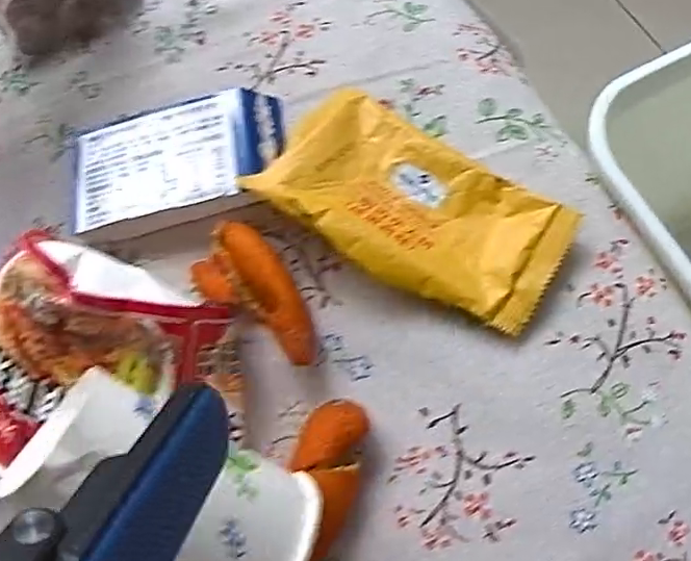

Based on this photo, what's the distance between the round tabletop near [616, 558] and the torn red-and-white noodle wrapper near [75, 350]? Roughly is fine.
approx. 0.21 metres
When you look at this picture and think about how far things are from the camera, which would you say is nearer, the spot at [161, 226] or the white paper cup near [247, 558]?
the white paper cup near [247, 558]
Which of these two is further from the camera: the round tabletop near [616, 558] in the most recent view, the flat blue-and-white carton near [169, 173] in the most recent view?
the flat blue-and-white carton
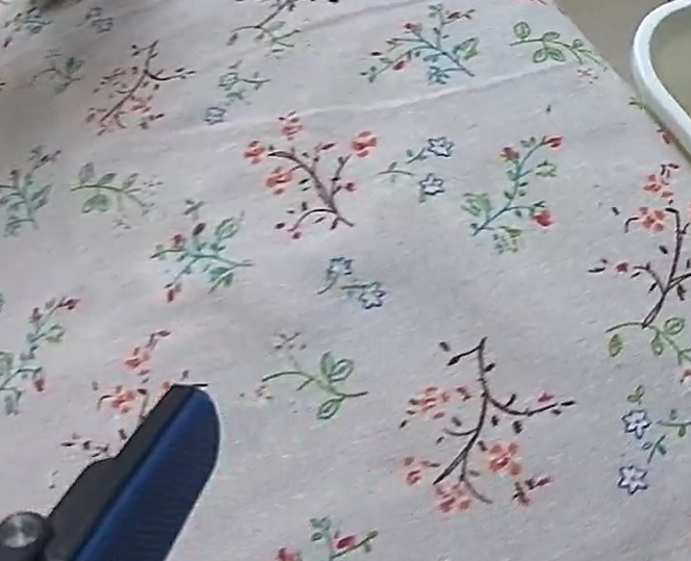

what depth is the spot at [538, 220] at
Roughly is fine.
approx. 0.22 metres
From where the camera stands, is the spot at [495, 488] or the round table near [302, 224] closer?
the spot at [495, 488]
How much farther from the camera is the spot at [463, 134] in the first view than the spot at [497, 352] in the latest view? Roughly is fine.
0.08 metres
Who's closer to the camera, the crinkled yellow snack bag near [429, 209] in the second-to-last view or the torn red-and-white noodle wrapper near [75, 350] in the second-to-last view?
the torn red-and-white noodle wrapper
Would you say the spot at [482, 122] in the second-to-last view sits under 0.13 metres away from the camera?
no
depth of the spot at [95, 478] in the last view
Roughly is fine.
approx. 0.09 metres
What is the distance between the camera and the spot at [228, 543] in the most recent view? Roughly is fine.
approx. 0.19 metres
